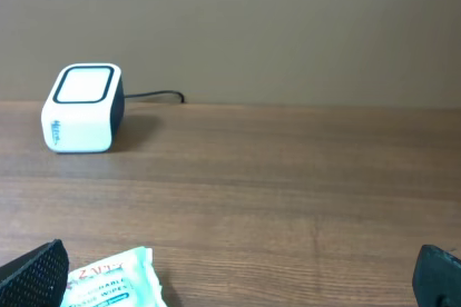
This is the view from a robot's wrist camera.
- up-down alignment to the teal packet, tool frame: down: 14.1 cm
- lateral gap from the jaws to the teal packet: left: 8.8 cm
- fingers to the teal packet forward along the gripper's pointing direction: 10.3 cm
